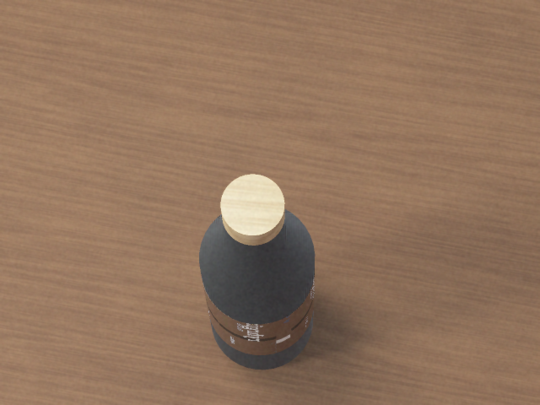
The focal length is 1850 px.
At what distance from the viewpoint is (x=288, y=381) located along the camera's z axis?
1.078m

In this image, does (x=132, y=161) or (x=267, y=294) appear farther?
(x=132, y=161)

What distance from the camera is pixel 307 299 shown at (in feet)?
3.217

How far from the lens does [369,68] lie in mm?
1134

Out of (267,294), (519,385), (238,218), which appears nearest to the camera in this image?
(238,218)

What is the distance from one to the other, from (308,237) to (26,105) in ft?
0.839

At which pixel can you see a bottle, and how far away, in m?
(258, 276), 0.921 m

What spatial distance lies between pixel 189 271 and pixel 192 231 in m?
0.025

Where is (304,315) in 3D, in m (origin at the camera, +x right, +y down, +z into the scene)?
(0.019, 0.062, 1.005)

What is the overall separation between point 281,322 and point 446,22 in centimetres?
26.1

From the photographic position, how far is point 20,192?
3.655 feet

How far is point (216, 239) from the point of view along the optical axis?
0.931 metres

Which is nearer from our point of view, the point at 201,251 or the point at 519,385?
the point at 201,251

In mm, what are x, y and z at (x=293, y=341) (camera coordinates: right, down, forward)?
(13, 78, 1036)

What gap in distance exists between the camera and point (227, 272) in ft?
3.045

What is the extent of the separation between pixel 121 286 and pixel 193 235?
0.173 ft

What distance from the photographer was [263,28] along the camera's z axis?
1.143 metres

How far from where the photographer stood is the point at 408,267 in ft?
3.598
